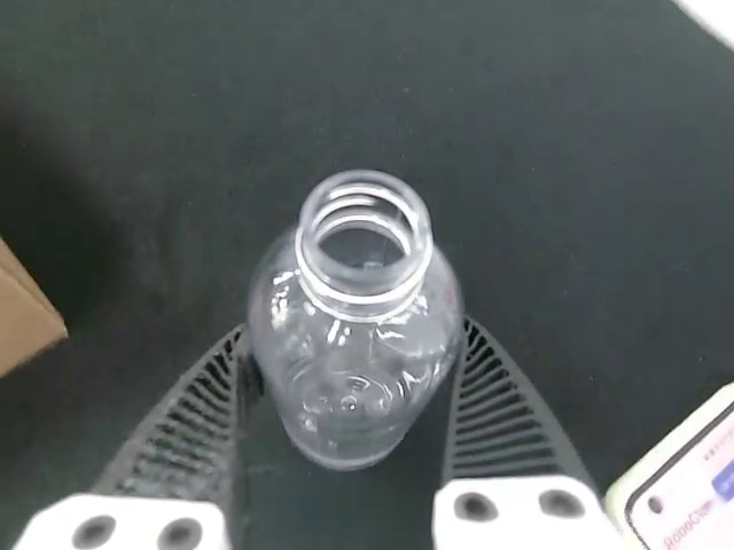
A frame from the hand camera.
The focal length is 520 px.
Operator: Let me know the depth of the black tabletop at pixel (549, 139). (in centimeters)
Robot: 24.7
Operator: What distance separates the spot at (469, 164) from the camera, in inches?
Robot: 9.2
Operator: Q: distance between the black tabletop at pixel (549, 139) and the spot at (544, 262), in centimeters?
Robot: 6.8
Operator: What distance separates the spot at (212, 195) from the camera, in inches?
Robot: 8.3
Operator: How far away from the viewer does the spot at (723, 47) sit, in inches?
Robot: 11.7
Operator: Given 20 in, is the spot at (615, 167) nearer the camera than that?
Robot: yes
